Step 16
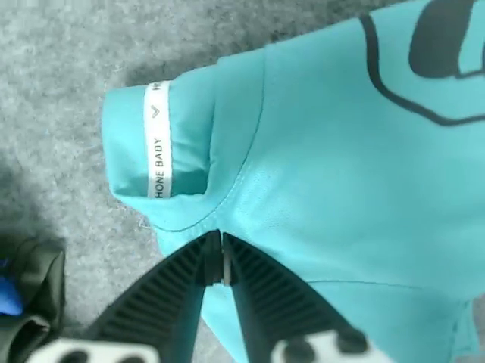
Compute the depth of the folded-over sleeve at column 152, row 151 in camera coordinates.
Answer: 14.5 centimeters
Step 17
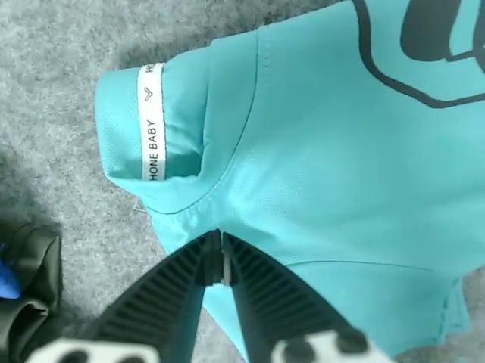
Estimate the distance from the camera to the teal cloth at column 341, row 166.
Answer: 15.5 centimeters
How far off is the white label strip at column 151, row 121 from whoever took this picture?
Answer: 14.4 centimeters
